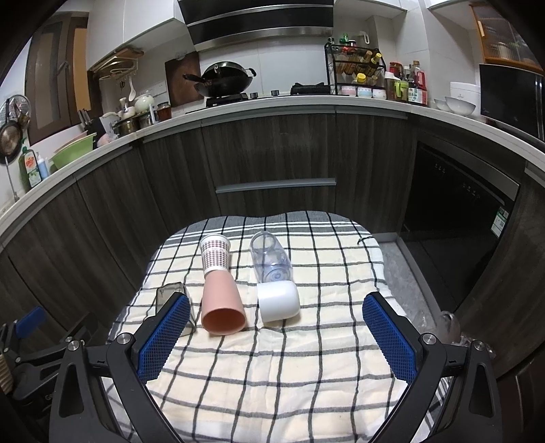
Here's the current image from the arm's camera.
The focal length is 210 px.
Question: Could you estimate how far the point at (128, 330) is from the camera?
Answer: 32.5 centimeters

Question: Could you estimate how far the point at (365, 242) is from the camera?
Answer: 48.7 centimeters

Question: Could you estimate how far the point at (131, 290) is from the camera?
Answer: 80.9 centimeters

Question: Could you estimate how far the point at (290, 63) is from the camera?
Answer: 105.0 centimeters

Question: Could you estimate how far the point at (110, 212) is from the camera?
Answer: 70.3 centimeters

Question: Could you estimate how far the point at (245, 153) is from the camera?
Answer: 89.8 centimeters

